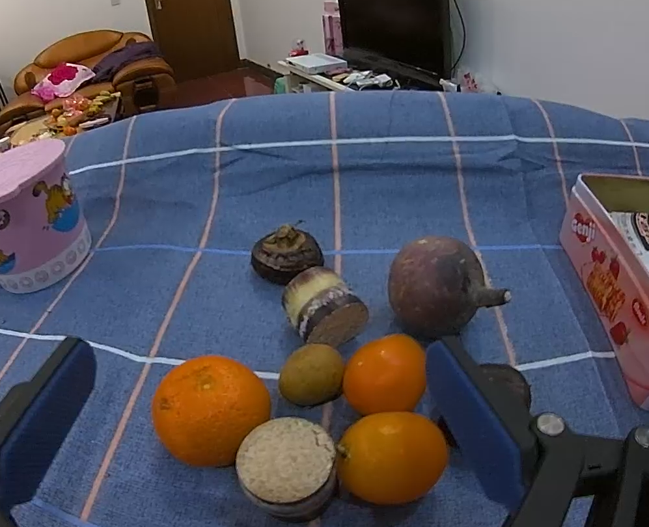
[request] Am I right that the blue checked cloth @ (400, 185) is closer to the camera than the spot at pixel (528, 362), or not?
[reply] No.
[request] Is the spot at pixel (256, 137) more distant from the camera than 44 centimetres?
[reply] No.
